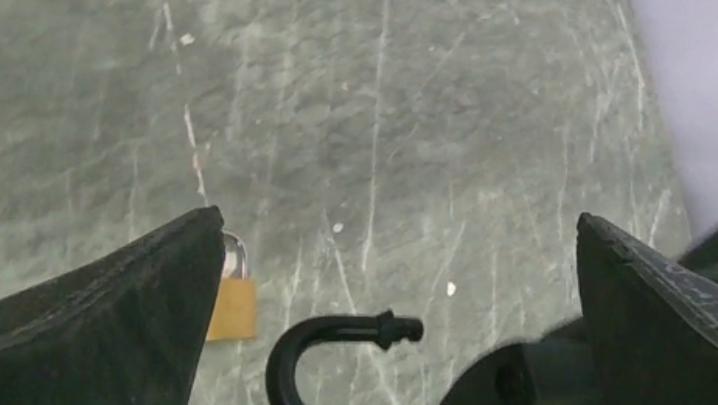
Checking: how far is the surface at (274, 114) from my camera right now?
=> Maybe 40.6 cm.
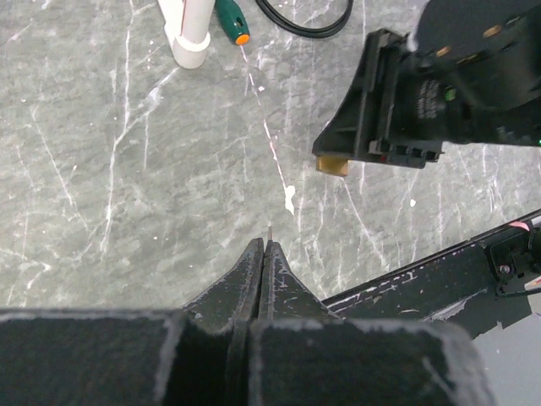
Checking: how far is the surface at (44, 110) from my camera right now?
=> Maybe 34.7 cm.
